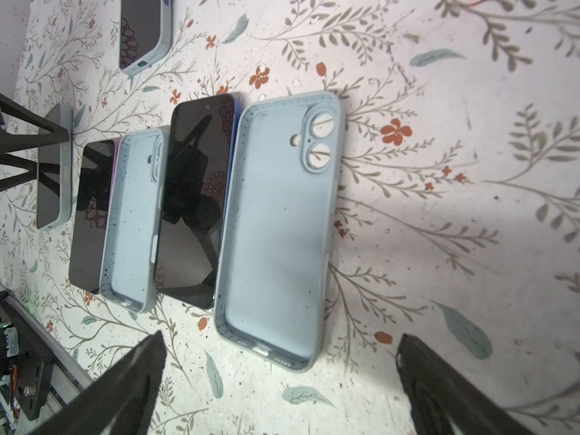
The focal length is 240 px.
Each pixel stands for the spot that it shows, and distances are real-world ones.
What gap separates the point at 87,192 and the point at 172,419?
0.23 metres

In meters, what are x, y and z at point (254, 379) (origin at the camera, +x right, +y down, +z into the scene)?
(-0.023, 0.097, 0.157)

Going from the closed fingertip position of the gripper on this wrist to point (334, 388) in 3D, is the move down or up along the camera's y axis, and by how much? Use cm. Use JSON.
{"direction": "down", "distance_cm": 3.9}

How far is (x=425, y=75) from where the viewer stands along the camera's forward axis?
12.6cm

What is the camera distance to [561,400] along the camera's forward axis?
0.318 ft

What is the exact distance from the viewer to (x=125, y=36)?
24.5 cm

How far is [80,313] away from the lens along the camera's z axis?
0.852 ft

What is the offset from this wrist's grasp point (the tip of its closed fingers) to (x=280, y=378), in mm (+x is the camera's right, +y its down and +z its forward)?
(-3, 43, 54)

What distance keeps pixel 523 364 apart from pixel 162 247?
0.734 feet

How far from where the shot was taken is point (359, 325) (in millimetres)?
132

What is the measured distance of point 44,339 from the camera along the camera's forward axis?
28.8cm

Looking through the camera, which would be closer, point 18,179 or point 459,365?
point 459,365

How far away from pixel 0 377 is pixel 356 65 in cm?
49.9

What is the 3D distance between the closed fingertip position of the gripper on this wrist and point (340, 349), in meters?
0.05

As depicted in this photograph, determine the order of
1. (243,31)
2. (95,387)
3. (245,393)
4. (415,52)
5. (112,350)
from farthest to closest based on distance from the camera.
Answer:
(112,350) > (243,31) > (245,393) > (415,52) > (95,387)

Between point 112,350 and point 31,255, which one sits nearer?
point 112,350

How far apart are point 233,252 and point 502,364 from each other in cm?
15.1

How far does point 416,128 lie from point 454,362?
0.10 meters

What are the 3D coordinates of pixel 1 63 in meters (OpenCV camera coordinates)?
(-0.566, -0.281, 0.453)

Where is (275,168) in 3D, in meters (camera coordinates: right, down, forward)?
(-0.010, -0.031, 0.163)

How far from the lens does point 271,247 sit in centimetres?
16.0

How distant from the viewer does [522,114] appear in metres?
0.11

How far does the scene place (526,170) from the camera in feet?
0.35

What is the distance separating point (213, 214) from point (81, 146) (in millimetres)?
250

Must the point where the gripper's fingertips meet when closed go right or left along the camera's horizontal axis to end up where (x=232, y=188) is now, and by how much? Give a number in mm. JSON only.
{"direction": "left", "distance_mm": 38}

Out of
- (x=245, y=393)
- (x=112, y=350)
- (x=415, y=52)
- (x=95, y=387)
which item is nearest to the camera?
(x=95, y=387)
